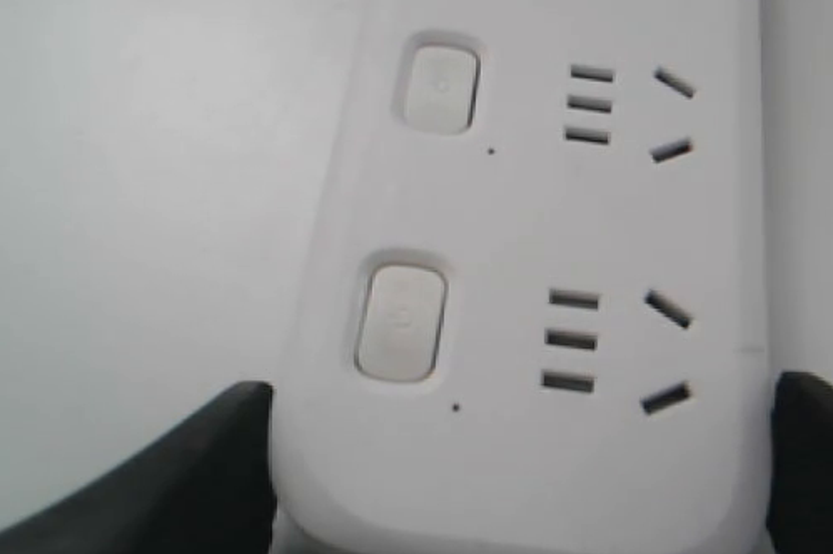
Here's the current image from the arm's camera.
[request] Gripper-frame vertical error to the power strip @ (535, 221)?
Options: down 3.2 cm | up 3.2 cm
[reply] up 3.2 cm
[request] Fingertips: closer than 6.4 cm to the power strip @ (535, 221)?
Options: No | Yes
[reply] Yes
